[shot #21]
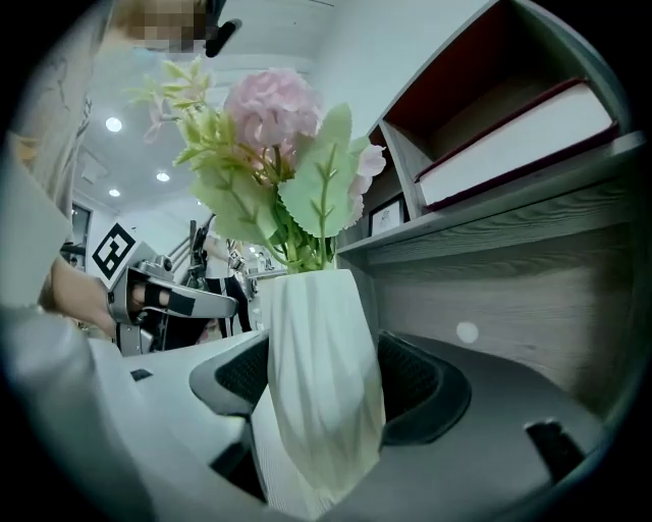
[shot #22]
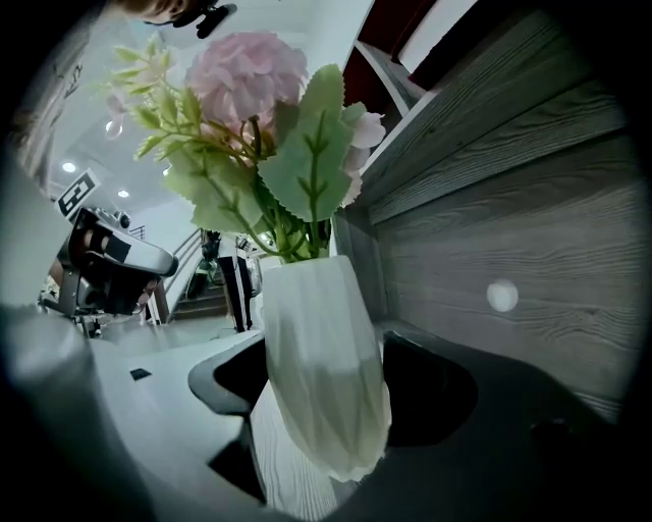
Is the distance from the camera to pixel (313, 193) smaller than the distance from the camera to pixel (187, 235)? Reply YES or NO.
YES
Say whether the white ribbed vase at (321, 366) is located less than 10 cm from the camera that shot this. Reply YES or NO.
YES
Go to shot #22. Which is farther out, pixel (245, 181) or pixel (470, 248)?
Pixel (470, 248)
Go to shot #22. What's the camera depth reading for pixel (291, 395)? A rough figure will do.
7 cm
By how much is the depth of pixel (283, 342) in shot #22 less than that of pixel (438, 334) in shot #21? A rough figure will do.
22 cm
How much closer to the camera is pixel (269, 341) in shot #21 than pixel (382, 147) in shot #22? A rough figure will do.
9 cm
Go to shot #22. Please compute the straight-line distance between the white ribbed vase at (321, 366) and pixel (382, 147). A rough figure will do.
24 cm
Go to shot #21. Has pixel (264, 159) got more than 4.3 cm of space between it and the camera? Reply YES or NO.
YES
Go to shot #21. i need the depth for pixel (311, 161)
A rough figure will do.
7 cm
